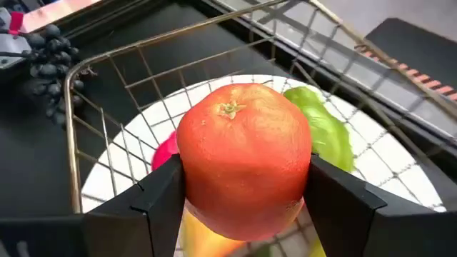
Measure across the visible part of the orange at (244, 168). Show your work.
Physical size ≈ 7.1 cm
Endpoints: (240, 84), (249, 241)
Size in the image = √((249 − 240)² + (241 − 84)²) = 157 px
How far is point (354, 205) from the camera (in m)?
0.067
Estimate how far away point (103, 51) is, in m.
0.388
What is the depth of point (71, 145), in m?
0.143
